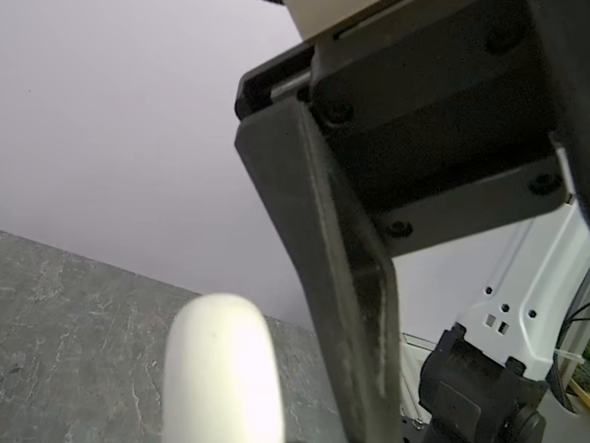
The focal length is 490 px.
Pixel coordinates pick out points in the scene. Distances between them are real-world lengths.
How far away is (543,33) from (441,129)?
1.27 inches

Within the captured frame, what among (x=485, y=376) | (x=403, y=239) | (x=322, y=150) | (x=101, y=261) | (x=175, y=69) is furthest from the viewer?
(x=101, y=261)

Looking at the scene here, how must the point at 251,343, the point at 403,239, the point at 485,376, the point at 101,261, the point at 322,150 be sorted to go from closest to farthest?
1. the point at 251,343
2. the point at 322,150
3. the point at 403,239
4. the point at 485,376
5. the point at 101,261

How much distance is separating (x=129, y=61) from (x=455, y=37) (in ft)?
2.141

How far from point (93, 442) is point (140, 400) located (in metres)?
0.069

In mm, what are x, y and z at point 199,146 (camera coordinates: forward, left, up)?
(707, 143, 105)

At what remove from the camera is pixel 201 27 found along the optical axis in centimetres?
67.0

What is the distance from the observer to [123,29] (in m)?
0.666

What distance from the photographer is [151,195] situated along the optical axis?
2.377 ft

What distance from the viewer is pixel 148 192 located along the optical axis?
0.723 metres

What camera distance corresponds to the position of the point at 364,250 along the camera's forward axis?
13.4 cm

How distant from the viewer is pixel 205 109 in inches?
27.37

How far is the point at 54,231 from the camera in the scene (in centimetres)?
72.8

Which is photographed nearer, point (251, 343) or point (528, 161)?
point (251, 343)

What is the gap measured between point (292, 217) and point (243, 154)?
0.065 feet

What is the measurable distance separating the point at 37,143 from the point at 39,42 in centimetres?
14.1

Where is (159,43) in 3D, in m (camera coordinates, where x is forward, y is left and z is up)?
(0.673, 0.196, 0.239)

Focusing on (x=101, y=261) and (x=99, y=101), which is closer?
(x=99, y=101)

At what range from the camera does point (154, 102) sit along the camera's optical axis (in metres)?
0.691

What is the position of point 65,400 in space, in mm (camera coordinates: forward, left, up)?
(417, 206, -149)

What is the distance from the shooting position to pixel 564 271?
1.304ft
